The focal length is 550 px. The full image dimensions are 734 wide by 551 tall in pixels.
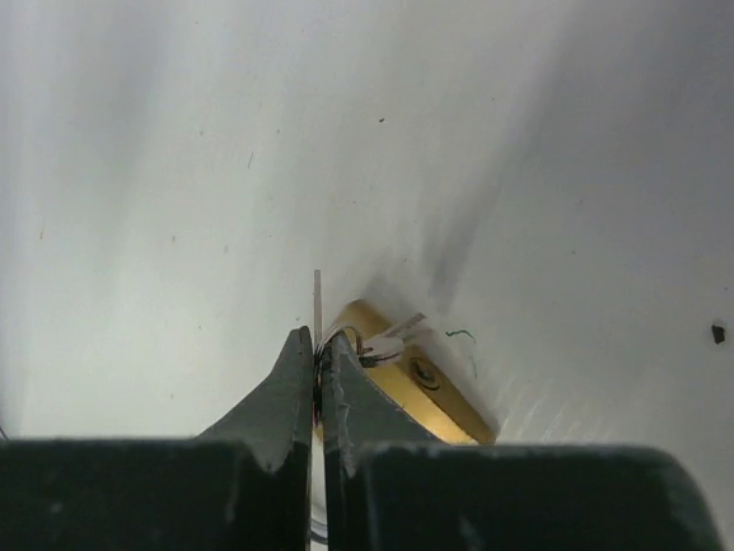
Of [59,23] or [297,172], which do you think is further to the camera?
[59,23]

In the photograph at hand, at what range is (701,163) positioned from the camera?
14.6 cm

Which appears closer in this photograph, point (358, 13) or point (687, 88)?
point (687, 88)

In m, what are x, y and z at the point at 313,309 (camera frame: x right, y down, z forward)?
(-0.022, 0.014, 0.227)

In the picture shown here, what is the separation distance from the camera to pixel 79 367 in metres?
0.360

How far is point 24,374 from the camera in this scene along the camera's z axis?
0.420 meters

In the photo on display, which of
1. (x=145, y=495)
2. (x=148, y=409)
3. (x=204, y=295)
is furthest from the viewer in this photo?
(x=148, y=409)

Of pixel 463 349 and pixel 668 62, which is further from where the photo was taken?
pixel 463 349

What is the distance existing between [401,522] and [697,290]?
0.144 m

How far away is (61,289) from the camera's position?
0.369 m

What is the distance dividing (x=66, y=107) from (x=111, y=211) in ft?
0.282

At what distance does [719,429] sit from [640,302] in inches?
1.46

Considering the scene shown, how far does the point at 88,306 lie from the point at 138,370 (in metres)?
0.068

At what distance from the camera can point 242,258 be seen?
0.828ft

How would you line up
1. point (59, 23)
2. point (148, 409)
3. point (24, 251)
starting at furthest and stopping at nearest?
point (24, 251), point (59, 23), point (148, 409)

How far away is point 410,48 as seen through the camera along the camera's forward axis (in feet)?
0.632

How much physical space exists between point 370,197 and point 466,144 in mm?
42

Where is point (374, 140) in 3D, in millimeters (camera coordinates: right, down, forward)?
(2, -50, 204)

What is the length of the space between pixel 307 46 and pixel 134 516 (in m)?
0.217

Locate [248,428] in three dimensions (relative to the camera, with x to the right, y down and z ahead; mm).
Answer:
(-18, 23, 81)

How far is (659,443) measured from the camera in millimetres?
156

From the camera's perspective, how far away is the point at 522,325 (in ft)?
0.578

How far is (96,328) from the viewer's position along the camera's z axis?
0.343 metres
